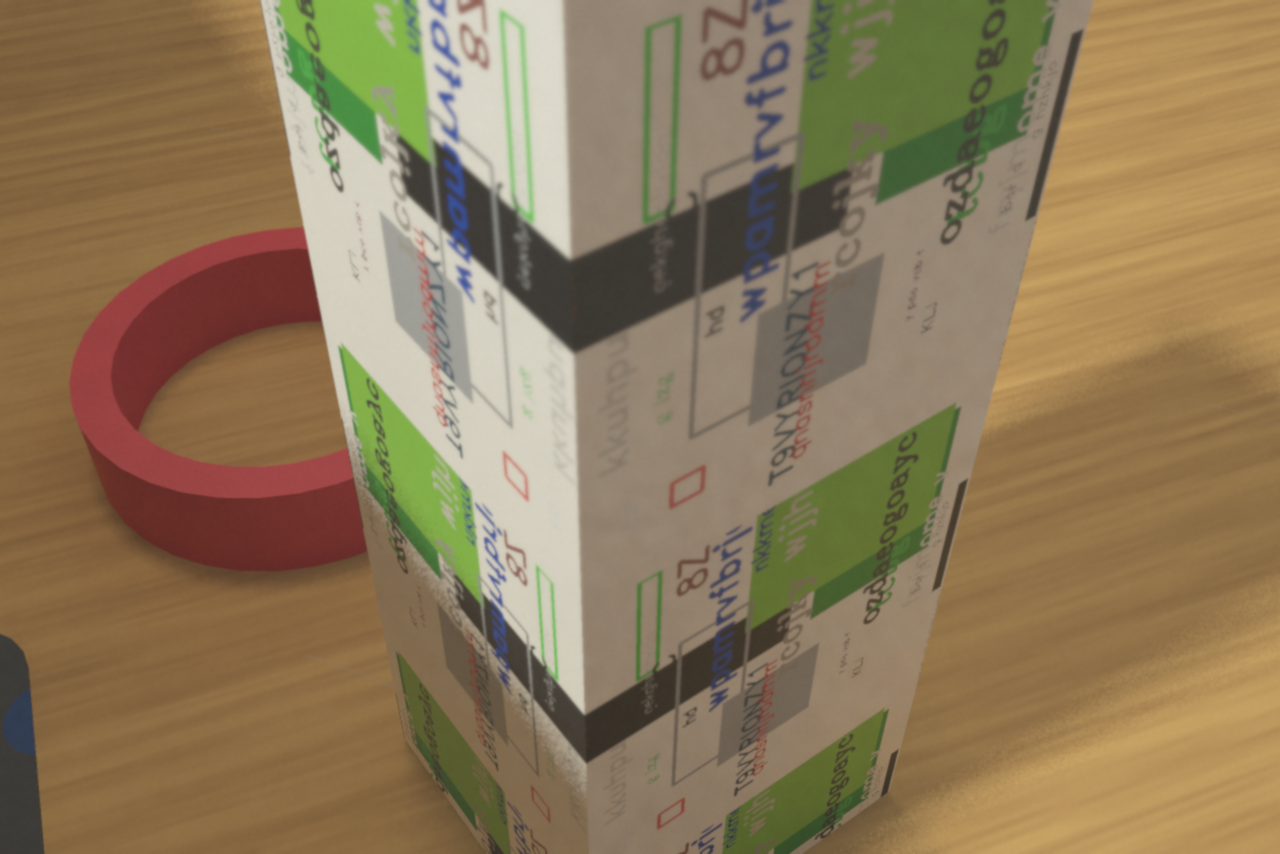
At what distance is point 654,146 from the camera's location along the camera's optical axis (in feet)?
0.411

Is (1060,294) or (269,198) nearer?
(1060,294)

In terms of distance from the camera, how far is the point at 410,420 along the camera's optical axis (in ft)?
0.614

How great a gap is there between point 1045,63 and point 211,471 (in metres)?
0.203

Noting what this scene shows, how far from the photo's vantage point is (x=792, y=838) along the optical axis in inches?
9.96

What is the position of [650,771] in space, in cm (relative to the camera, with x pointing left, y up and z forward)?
(-0.2, -4.9, 20.1)

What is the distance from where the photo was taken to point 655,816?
0.692 feet

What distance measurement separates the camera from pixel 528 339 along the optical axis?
143 millimetres

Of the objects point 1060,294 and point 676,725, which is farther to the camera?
point 1060,294

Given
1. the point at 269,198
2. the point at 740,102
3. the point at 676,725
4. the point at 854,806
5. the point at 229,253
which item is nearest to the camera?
the point at 740,102

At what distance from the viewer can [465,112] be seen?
0.435 feet

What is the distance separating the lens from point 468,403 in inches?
6.52

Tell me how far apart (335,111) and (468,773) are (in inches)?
5.07

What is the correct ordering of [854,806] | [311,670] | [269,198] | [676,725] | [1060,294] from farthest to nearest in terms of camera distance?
[269,198]
[1060,294]
[311,670]
[854,806]
[676,725]

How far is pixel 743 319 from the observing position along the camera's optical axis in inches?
5.87

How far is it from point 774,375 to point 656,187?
37 millimetres

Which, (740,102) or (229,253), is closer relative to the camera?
(740,102)

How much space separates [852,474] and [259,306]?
8.68 inches

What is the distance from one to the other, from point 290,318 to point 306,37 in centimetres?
21.6

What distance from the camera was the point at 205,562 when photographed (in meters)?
0.309

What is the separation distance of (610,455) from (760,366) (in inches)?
0.82

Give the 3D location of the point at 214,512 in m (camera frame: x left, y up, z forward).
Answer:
(0.090, -0.018, 0.296)

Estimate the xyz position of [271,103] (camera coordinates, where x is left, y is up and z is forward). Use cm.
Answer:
(11.7, 10.3, 44.4)
